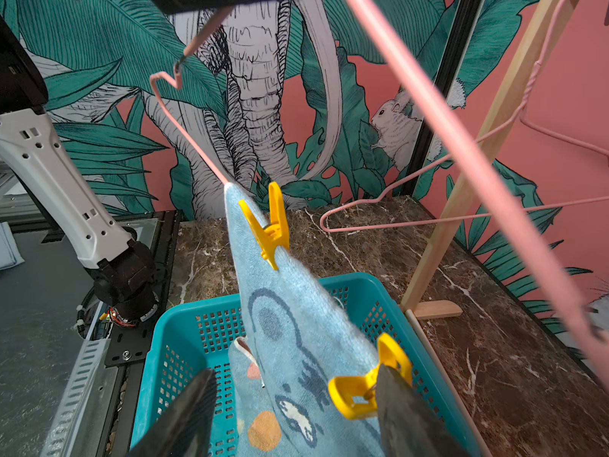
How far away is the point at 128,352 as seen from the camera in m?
0.402

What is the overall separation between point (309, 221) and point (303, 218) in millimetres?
20

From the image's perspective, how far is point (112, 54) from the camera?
489mm

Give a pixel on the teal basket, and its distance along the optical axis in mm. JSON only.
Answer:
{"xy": [198, 307], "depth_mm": 369}

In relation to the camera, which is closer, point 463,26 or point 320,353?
point 320,353

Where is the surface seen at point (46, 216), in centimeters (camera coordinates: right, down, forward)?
(-33.6, -1.5, 31.4)

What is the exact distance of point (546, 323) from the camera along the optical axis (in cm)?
52.6

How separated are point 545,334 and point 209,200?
0.796 metres

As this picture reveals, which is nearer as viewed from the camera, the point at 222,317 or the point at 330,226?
the point at 222,317

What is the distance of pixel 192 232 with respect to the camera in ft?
2.131

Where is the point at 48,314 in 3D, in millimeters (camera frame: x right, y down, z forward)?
(-481, 151, 449)

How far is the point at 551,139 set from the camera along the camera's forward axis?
500mm

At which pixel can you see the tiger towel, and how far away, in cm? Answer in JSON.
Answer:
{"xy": [285, 307], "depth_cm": 16.8}

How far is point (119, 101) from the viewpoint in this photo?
535 mm

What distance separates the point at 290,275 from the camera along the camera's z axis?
0.499 feet

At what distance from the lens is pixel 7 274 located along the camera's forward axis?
1.672ft

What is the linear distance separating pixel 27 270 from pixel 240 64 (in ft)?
2.038

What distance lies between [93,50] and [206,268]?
45.1 centimetres
